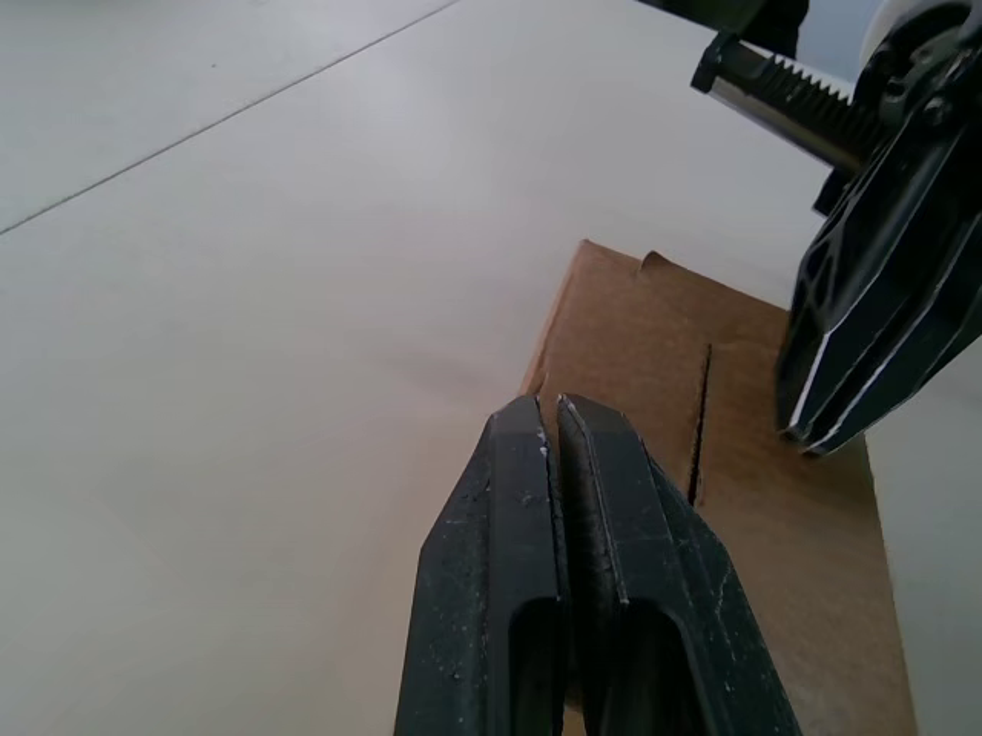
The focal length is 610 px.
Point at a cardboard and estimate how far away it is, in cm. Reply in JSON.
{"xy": [649, 338], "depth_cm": 12.1}
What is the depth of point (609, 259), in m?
0.142
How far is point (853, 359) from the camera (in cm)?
9.7
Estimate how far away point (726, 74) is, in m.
0.150
